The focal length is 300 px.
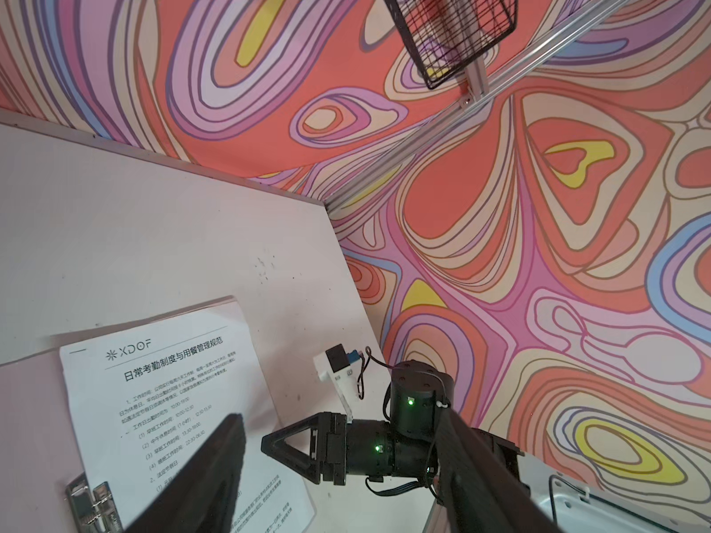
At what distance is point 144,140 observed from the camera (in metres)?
0.429

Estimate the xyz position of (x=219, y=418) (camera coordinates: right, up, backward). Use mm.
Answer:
(-168, -174, -358)

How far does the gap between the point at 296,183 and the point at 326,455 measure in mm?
562

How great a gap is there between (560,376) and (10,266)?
0.837 m

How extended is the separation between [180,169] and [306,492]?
49.8 centimetres

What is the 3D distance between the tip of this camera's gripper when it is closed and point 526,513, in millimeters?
52

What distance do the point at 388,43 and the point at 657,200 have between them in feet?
1.731

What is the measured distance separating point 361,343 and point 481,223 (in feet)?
1.216

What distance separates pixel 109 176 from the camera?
364 millimetres

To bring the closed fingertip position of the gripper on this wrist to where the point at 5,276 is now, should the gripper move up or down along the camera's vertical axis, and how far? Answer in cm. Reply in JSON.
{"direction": "up", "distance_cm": 4.0}

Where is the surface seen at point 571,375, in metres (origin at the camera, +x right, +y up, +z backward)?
(0.418, -0.199, -0.616)

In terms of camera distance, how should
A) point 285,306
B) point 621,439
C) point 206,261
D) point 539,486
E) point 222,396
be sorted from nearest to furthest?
1. point 539,486
2. point 222,396
3. point 206,261
4. point 285,306
5. point 621,439

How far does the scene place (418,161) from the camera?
761 mm

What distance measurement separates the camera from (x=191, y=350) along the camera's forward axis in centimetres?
36.2

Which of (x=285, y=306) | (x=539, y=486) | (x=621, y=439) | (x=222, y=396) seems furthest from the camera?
(x=621, y=439)

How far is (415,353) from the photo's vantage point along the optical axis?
0.769 metres

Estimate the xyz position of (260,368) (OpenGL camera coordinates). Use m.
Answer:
(-0.143, -0.141, -0.435)

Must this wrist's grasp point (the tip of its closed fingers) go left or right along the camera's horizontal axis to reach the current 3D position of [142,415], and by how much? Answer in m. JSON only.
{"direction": "left", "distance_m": 0.213}

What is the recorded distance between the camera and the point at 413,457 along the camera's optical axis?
34.3 cm

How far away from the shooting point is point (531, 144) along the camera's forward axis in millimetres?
646

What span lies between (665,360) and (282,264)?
27.23 inches

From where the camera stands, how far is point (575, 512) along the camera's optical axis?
1.051 feet

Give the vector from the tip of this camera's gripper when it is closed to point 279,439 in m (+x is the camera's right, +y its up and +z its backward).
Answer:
(-0.085, -0.144, -0.261)

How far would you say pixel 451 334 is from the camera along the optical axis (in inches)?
28.57

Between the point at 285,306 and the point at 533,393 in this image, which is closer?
the point at 285,306

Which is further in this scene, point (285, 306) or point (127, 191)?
point (285, 306)

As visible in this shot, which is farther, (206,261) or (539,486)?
(206,261)
